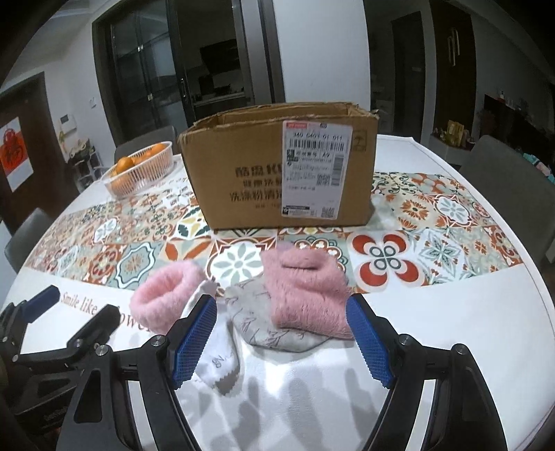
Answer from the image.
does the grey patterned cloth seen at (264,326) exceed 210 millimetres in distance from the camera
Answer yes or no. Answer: no
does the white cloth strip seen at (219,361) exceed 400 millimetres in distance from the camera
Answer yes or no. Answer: no
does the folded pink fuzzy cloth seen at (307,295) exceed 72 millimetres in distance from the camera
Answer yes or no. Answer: yes
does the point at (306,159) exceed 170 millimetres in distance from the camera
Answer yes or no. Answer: yes
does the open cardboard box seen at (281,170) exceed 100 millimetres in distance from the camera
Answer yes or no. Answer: yes
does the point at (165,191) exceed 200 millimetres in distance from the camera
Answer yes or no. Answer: yes
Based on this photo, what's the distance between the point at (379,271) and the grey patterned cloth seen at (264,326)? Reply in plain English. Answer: Straight-line distance, the point at (379,271) to the grey patterned cloth seen at (264,326): 143 millimetres.
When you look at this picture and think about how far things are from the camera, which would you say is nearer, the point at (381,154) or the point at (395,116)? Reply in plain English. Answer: Comparing how far the point at (381,154) and the point at (395,116) are from the camera, the nearer is the point at (381,154).
